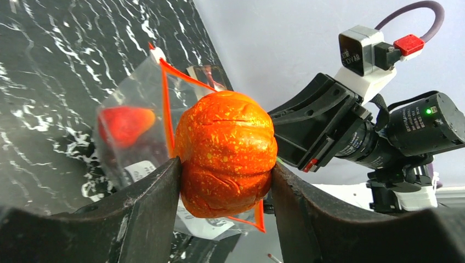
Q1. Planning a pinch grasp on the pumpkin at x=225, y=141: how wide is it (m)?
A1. 0.054

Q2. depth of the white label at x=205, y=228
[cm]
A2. 28.0

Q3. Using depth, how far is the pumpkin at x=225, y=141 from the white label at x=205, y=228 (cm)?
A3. 19.7

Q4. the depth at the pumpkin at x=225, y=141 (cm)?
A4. 11.7

